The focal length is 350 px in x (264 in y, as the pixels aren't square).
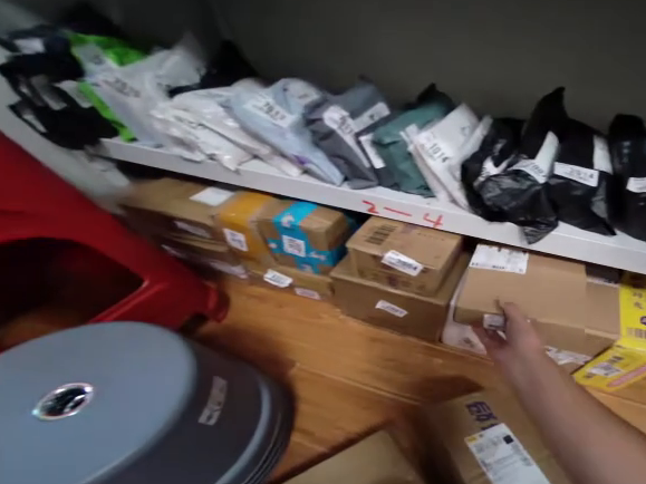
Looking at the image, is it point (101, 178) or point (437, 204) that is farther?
point (101, 178)

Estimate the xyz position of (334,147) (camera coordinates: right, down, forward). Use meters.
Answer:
(0.022, -0.172, 0.526)

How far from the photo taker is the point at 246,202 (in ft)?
2.30

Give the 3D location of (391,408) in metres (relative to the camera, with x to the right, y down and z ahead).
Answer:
(0.114, 0.391, 0.573)

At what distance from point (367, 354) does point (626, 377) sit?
1.568 feet

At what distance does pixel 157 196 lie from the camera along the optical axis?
82.5 centimetres

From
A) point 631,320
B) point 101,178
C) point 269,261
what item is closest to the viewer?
point 631,320

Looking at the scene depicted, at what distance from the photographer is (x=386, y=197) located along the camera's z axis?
0.56 m

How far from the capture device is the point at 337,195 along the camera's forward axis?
1.957 feet

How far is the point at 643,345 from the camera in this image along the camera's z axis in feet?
1.28

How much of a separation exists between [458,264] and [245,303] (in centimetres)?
52.1

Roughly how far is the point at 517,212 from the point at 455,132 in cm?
17.7

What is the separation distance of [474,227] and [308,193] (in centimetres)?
28.6

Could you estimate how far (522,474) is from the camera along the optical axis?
374mm

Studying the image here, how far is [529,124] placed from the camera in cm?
54.5

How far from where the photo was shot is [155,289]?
2.253ft

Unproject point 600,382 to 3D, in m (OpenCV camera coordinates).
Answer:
(0.489, 0.332, 0.484)

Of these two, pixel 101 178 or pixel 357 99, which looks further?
pixel 101 178

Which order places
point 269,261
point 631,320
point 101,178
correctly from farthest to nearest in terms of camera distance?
point 101,178 > point 269,261 > point 631,320

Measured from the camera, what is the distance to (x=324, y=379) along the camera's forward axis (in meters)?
0.65

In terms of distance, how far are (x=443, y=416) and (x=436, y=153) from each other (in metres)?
0.50

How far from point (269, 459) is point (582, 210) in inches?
25.80
